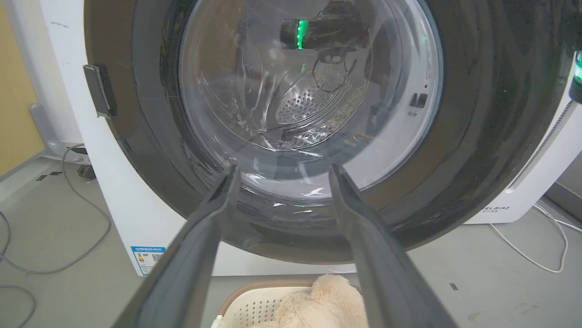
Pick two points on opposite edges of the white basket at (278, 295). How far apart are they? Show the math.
True size ~ 16.6 cm
Opposite edges: (218, 315), (311, 285)
Size in pixels = sqrt((311 - 218)**2 + (315 - 285)**2) = 98 px
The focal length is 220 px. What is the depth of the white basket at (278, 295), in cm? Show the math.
Depth = focal length * true size / size in pixels = 220 * 16.6 / 98 = 37.3 cm
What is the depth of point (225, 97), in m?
0.341
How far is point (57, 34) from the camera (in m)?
0.243
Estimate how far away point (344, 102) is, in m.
0.370
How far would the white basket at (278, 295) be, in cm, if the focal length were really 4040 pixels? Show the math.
Depth = focal length * true size / size in pixels = 4040 * 16.6 / 98 = 684.3 cm
